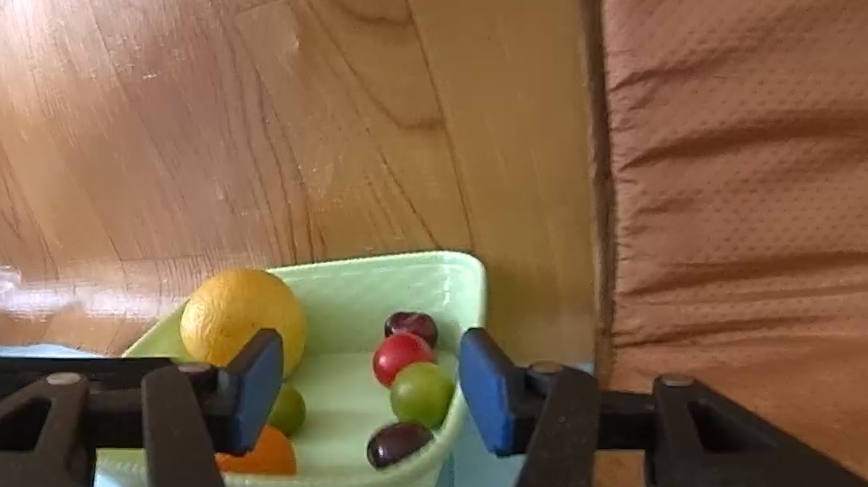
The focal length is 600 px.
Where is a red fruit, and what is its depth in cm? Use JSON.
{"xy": [401, 357], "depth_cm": 26.8}
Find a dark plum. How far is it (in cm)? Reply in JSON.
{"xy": [399, 443], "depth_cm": 21.0}
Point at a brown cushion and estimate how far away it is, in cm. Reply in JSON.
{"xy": [813, 169], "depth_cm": 20.9}
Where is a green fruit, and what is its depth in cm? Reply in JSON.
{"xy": [421, 393], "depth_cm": 23.8}
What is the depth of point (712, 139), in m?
0.224
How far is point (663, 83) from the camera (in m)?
0.225
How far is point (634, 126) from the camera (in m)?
0.238
